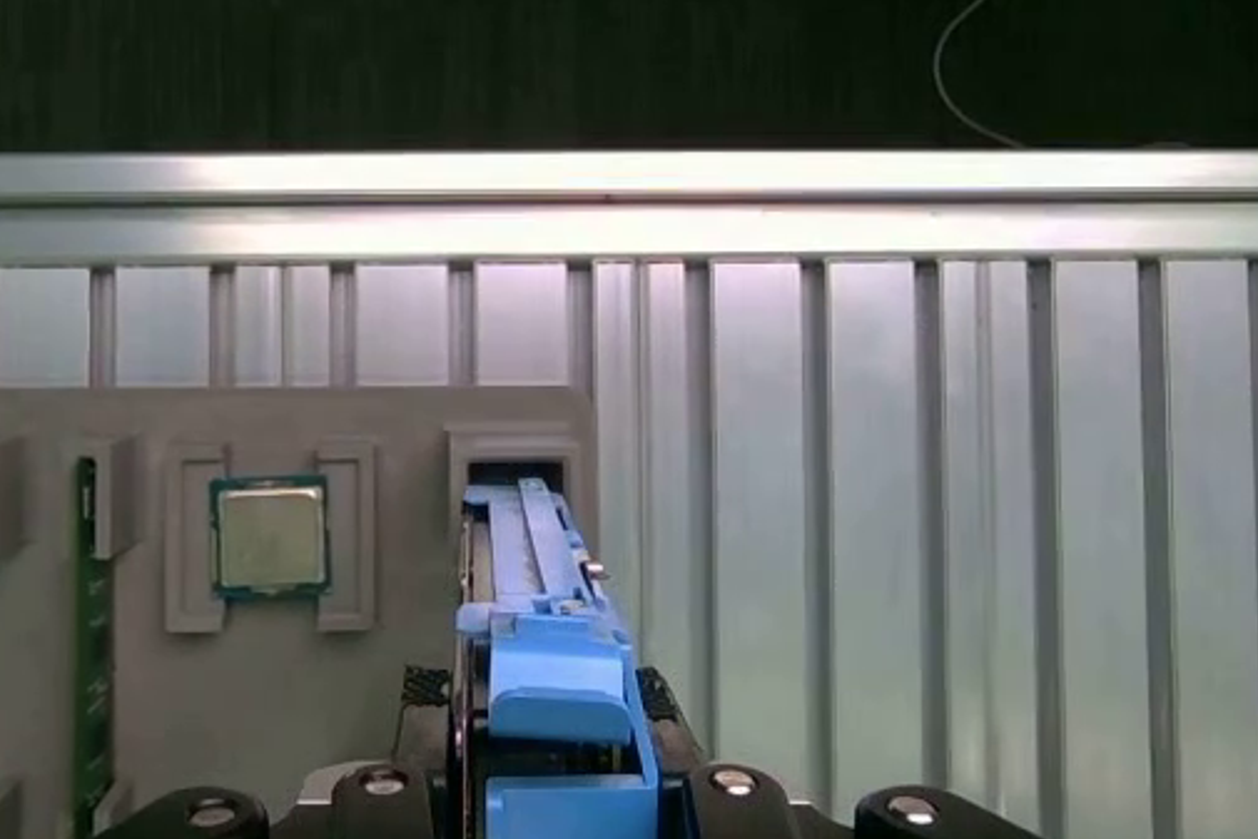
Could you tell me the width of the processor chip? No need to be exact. 0.04m.
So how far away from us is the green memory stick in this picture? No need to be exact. 0.29m.
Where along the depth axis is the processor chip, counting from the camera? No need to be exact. 0.30m.
